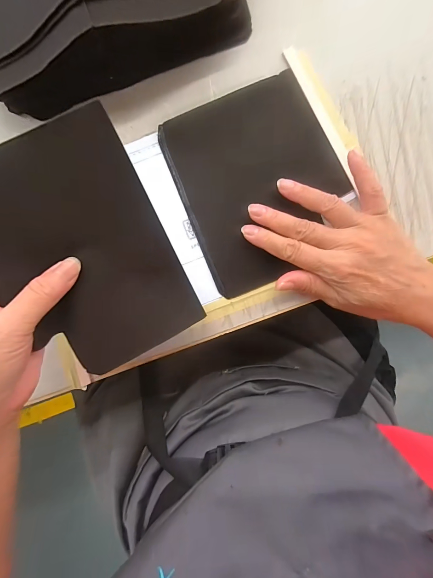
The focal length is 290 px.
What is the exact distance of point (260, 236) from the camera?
266mm

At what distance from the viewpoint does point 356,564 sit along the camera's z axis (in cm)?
15.4

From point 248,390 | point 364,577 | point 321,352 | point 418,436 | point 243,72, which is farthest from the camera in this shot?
point 321,352

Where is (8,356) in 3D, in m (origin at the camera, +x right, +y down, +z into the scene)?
(-0.130, 0.042, 0.182)

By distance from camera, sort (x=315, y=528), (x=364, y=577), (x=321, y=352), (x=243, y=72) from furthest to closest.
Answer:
1. (x=321, y=352)
2. (x=243, y=72)
3. (x=315, y=528)
4. (x=364, y=577)

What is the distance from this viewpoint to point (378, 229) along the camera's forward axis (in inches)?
9.71

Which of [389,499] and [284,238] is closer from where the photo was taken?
[389,499]

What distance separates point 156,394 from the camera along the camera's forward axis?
1.260ft

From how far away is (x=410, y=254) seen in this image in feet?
0.81

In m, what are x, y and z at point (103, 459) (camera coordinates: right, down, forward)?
(-0.152, 0.228, 0.391)

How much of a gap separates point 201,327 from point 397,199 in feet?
0.74

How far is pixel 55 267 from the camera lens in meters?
0.21

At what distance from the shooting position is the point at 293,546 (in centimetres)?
17.1

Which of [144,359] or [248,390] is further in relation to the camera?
[248,390]

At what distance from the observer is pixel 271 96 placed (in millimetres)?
265

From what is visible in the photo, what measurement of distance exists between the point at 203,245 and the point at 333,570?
0.24 meters

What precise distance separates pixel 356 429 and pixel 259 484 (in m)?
0.09

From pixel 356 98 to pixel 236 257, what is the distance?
0.600 ft

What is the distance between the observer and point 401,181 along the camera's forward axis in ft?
0.91

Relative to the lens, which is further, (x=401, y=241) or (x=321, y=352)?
(x=321, y=352)

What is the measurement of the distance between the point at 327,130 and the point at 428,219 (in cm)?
13.0

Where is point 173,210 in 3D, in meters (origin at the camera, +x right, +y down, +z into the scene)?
(-0.040, -0.075, 0.276)
